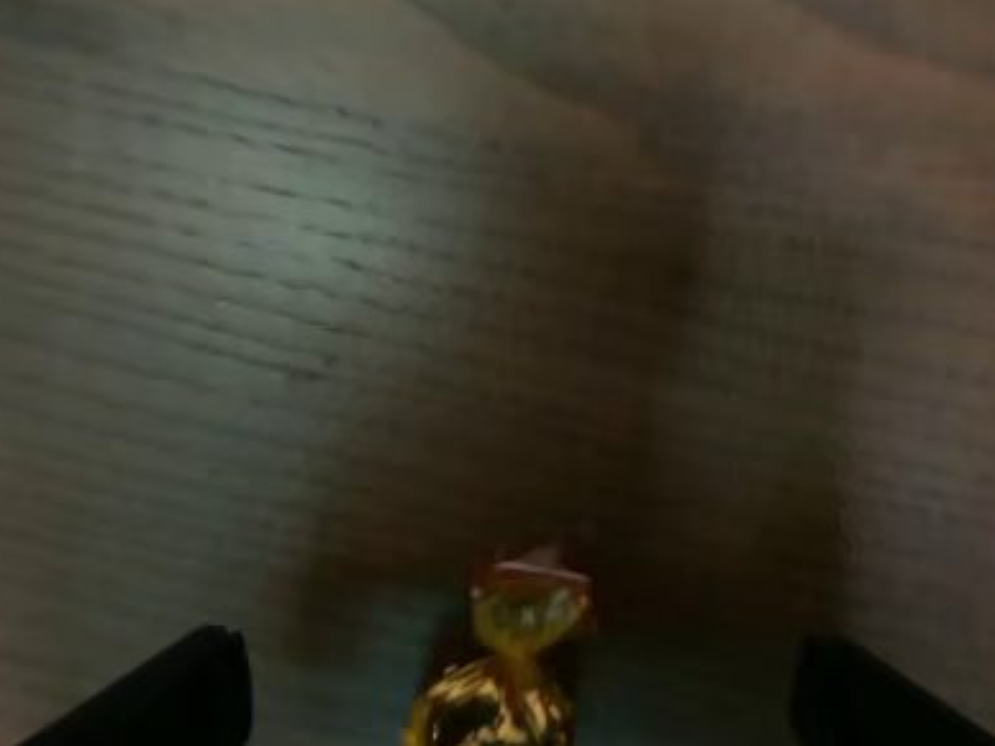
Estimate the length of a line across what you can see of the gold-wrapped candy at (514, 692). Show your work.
Real size ≈ 1.7 cm
Endpoints: (432, 682), (572, 699)
Size in the image = √((572 − 432)² + (699 − 682)²) = 141 px
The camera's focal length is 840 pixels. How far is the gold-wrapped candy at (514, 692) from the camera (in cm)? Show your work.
Depth = focal length × real size / size in the image = 840 × 1.7 / 141 = 10.1 cm
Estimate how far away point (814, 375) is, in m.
0.10
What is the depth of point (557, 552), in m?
0.11
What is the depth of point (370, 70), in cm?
10.0
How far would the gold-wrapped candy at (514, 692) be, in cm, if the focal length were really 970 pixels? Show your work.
Depth = focal length × real size / size in the image = 970 × 1.7 / 141 = 11.7 cm
